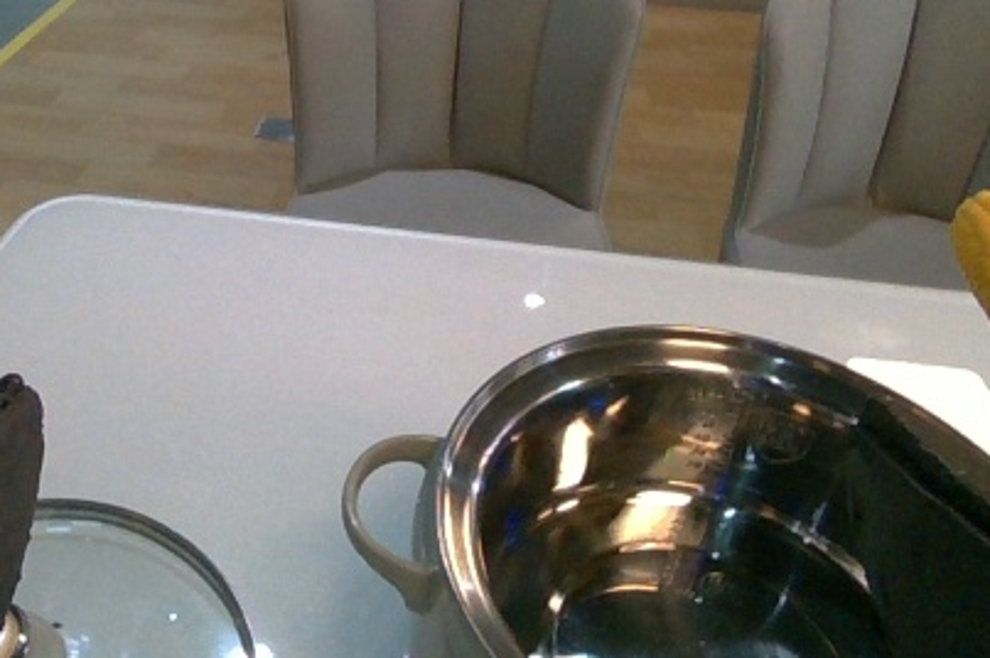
the pot seen at (642,592) distance along gripper axis: 23.0 centimetres
TCP lateral offset to the pot seen at (642,592): Right: 12.9 centimetres
